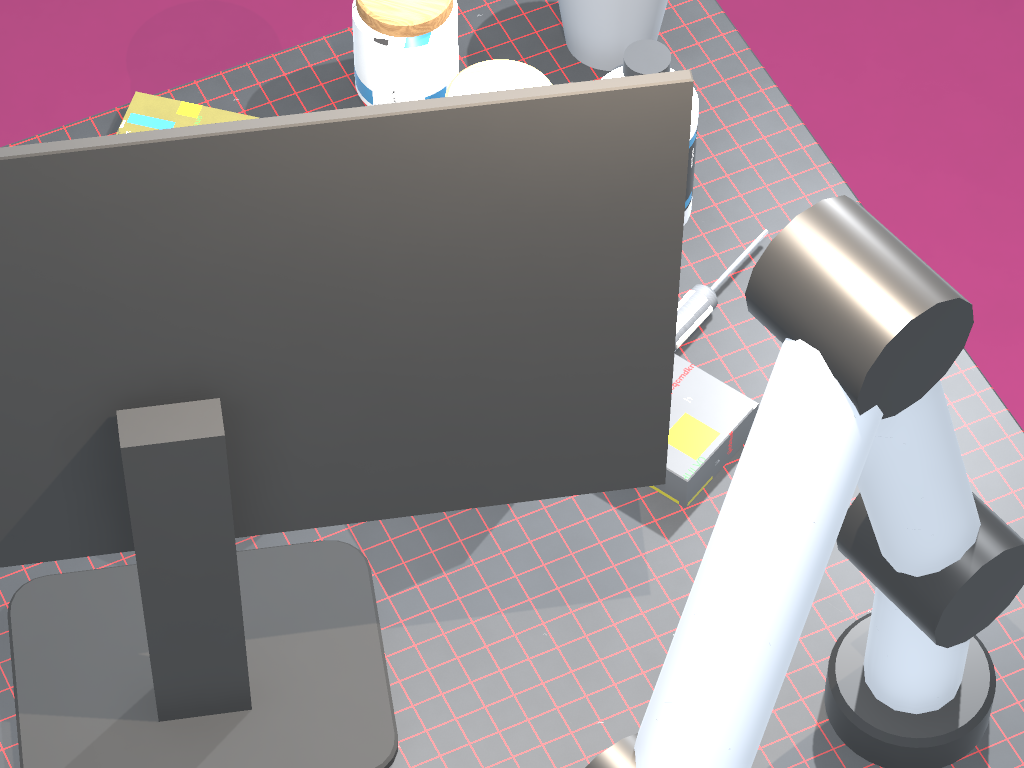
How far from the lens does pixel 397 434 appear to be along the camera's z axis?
6.209 ft

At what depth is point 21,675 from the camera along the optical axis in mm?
2052

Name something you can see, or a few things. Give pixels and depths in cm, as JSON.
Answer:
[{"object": "screwdriver", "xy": [703, 300], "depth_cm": 221.7}]

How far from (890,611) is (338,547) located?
359 mm

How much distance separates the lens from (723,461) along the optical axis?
2.15m

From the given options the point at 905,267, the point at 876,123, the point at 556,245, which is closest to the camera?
the point at 905,267

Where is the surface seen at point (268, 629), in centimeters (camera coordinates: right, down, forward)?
(-14.6, 14.7, 207.3)

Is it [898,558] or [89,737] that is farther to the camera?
[89,737]

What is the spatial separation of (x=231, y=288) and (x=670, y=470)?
0.44 metres

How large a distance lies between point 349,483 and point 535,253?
0.21 m

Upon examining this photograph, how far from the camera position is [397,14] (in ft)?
7.43

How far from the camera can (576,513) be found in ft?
7.02

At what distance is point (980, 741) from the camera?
2.04 metres

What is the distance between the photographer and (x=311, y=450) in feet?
6.21

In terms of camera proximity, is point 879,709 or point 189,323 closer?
point 189,323

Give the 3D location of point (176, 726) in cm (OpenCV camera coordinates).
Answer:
(-19.7, 20.1, 203.1)

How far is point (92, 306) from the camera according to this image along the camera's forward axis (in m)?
1.76

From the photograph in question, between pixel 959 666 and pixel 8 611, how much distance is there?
0.57m
